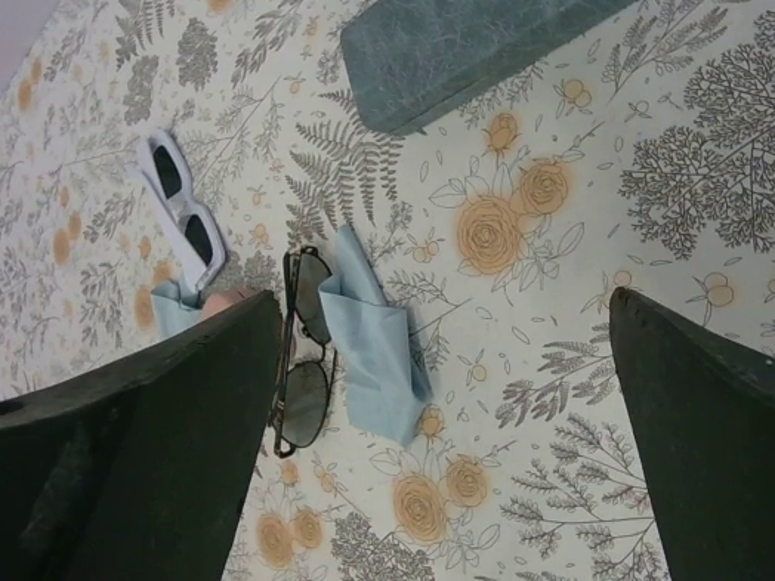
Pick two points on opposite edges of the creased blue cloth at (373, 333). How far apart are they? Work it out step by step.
True size ≈ 13.6 cm
Opposite edges: (348, 227), (399, 443)
Size in the image = √((399 − 348)² + (443 − 227)²) = 222 px
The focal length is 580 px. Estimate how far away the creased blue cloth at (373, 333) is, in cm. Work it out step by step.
Distance = focal length × true size ÷ size in the image = 580 × 13.6 ÷ 222 = 35.5 cm
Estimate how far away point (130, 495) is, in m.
0.080
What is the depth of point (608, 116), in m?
0.282
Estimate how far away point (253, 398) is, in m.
0.127
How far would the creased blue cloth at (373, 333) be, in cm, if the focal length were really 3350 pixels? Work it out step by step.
Distance = focal length × true size ÷ size in the image = 3350 × 13.6 ÷ 222 = 205.2 cm
